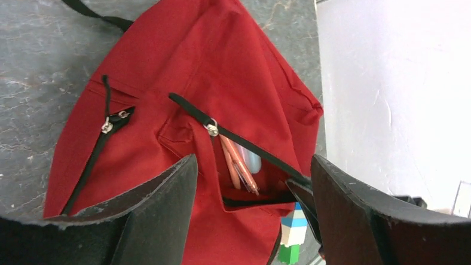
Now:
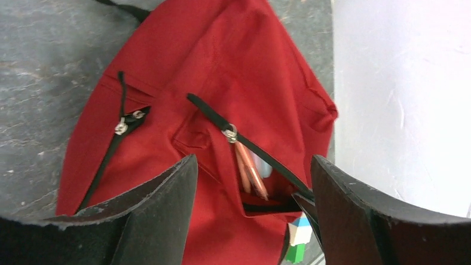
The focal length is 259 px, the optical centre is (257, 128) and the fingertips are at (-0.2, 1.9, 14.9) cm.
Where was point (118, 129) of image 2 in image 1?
[104, 128]
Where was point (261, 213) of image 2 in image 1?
[245, 207]
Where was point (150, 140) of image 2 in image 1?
[136, 138]
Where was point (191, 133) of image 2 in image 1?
[175, 129]
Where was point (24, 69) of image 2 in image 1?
[13, 78]
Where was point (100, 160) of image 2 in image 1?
[87, 159]
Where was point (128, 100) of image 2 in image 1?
[113, 102]
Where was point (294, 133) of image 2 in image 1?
[280, 124]
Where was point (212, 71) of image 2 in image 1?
[193, 72]
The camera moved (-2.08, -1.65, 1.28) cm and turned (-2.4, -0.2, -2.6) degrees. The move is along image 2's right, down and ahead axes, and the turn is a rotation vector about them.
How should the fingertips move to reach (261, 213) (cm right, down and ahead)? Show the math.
In image 1: (245, 207)
Lens distortion: small
With the camera's turn undone = (245, 207) rotated by (2.4, 0.2, 2.6) degrees = (243, 195)
Disparity in x = 243 - 261 = -18 px
Pixels from centre = 243 - 257 = -14 px
Depth = (focal length · move right - pixels from centre · move ahead) / disparity = (259 · (-2.08) - (-14) · 1.28) / (-18) = (-538.72 - (-17.92)) / (-18) = -520.8 / (-18) = 28.9 cm
Right of the camera = (x - centre x) · depth / focal length = (261 - 257) · 28.9 / 259 = 0.4 cm
Down from the camera = (y - centre y) · depth / focal length = (213 - 128) · 28.9 / 259 = 9.5 cm
Offset = (right, down, depth) - fingertips = (0.4, 9.5, 28.9) - (-0.2, 1.9, 14.9) = (0.6, 7.6, 14.0) cm
Between the fingers? no
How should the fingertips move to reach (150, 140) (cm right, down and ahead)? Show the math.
In image 1: (136, 138)
Lens distortion: small
With the camera's turn undone = (136, 138) rotated by (2.4, 0.2, 2.6) degrees = (137, 122)
Disparity in y = 122 - 140 = -18 px
Pixels from centre = 122 - 128 = -6 px
Depth = (focal length · move down - pixels from centre · move ahead) / disparity = (259 · (-1.65) - (-6) · 1.28) / (-18) = (-427.35 - (-7.68)) / (-18) = -419.67 / (-18) = 23.3 cm
Right of the camera = (x - centre x) · depth / focal length = (150 - 257) · 23.3 / 259 = -9.6 cm
Down from the camera = (y - centre y) · depth / focal length = (140 - 128) · 23.3 / 259 = 1.1 cm
Offset = (right, down, depth) - fingertips = (-9.6, 1.1, 23.3) - (-0.2, 1.9, 14.9) = (-9.4, -0.8, 8.4) cm
Between the fingers? no
